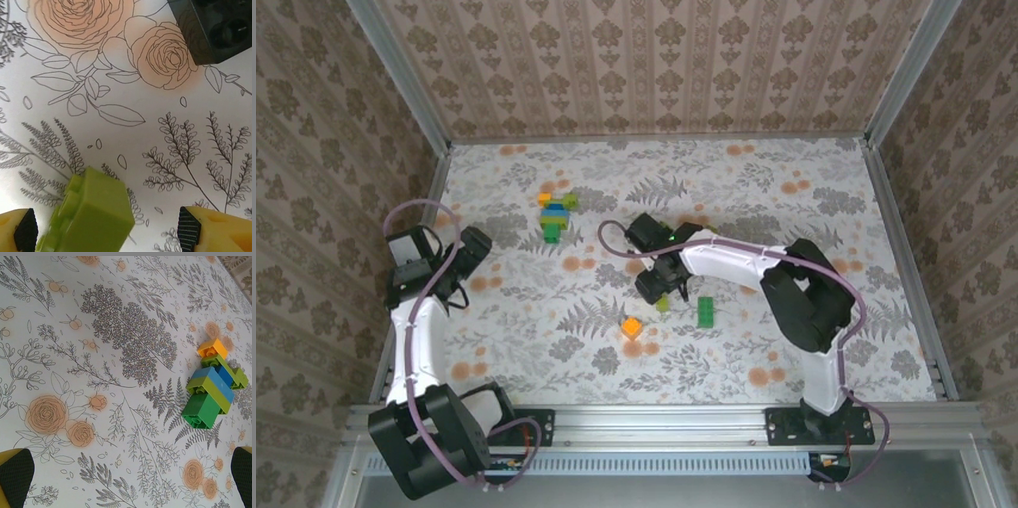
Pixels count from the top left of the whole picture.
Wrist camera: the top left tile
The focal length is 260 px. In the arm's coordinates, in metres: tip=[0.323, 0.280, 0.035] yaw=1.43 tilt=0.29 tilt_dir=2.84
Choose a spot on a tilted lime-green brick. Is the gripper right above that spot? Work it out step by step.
Tilted lime-green brick: at (87, 230)
Going straight down, the gripper lands at: (108, 219)
Offset right in the image ~ -0.007 m
Offset up in the image ~ 0.001 m
Image right, in the arm's axes = (cos(yaw), sin(yaw)) = (cos(1.43), sin(1.43)) = (0.140, 0.990)
Image up, in the arm's axes = (-sin(yaw), cos(yaw)) = (-0.990, 0.140)
Move = offset right * image right + offset up * image up = -0.007 * (0.140, 0.990) + 0.001 * (-0.990, 0.140) = (-0.002, -0.007) m
Goal = tip + move = (0.323, 0.280) + (-0.002, -0.007) = (0.321, 0.273) m
Distance to move = sqrt((-0.002)**2 + (-0.007)**2) = 0.007 m
Lined up (within 0.02 m)? 0.007 < 0.02, so yes
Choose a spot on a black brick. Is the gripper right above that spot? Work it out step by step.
Black brick: at (231, 8)
Going straight down, the gripper lands at: (108, 219)
Offset right in the image ~ 0.043 m
Offset up in the image ~ 0.073 m
Image right, in the arm's axes = (cos(yaw), sin(yaw)) = (cos(1.43), sin(1.43)) = (0.140, 0.990)
Image up, in the arm's axes = (-sin(yaw), cos(yaw)) = (-0.990, 0.140)
Move = offset right * image right + offset up * image up = 0.043 * (0.140, 0.990) + 0.073 * (-0.990, 0.140) = (-0.066, 0.053) m
Goal = tip + move = (0.323, 0.280) + (-0.066, 0.053) = (0.257, 0.333) m
Distance to move = sqrt((-0.066)**2 + 0.053**2) = 0.085 m
Lined up (within 0.02 m)? 0.085 >= 0.02, so no
